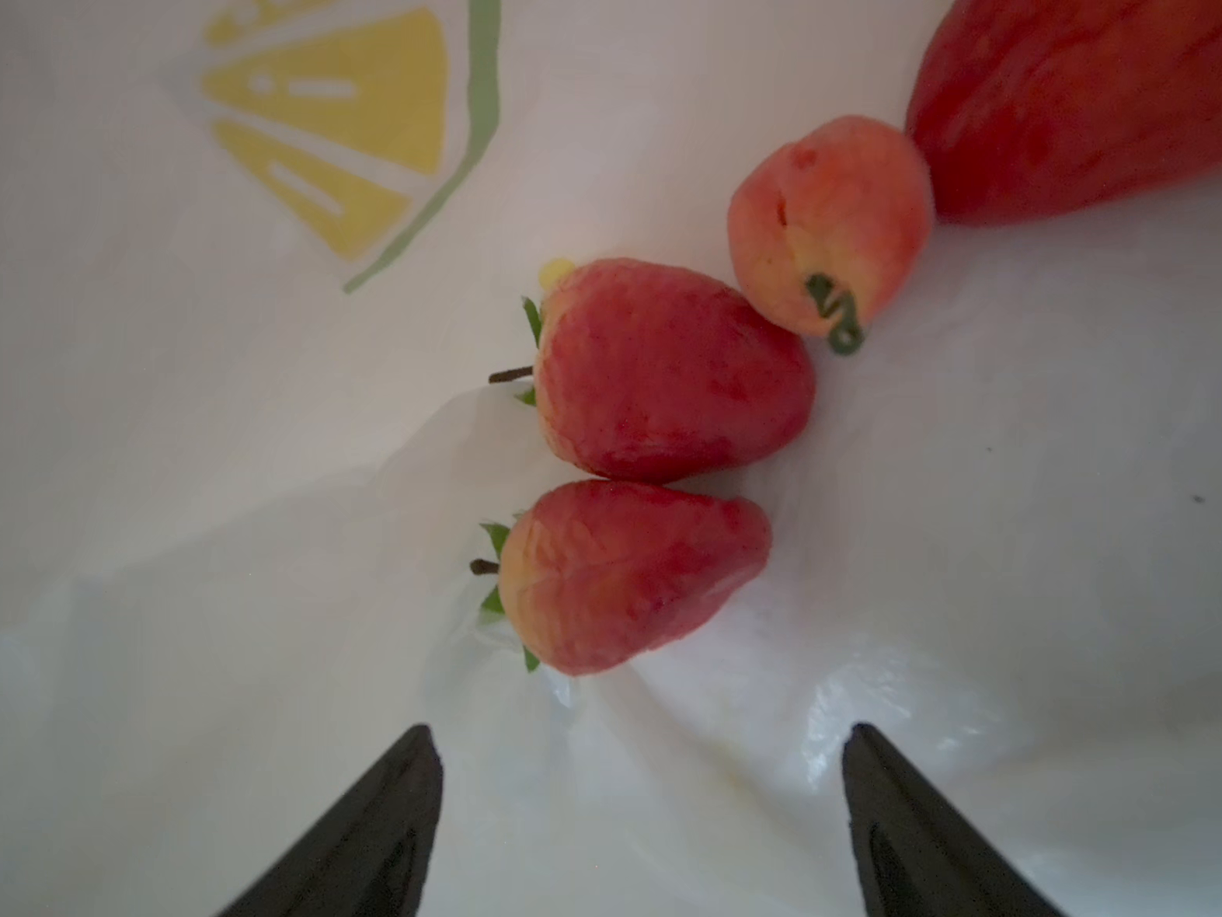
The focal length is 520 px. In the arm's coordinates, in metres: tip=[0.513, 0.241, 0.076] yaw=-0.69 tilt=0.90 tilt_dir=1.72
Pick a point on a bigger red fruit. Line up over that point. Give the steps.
Bigger red fruit: at (1105, 98)
Spot straight below the gripper: (792, 671)
Offset right in the picture ≈ 0.068 m
Offset up in the picture ≈ 0.096 m
Picture right, in the arm's axes = (cos(yaw), sin(yaw)) = (cos(-0.69), sin(-0.69)) = (0.771, -0.637)
Picture up, in the arm's axes = (-sin(yaw), cos(yaw)) = (0.637, 0.771)
Move = offset right × picture right + offset up × picture up = 0.068 × (0.771, -0.637) + 0.096 × (0.637, 0.771) = (0.114, 0.031) m
Goal = tip + move = (0.513, 0.241) + (0.114, 0.031) = (0.627, 0.272) m
Length of the move = √(0.114² + 0.031²) = 0.118 m
Lined up already (within 0.02 m)? 0.118 ≥ 0.02, so no
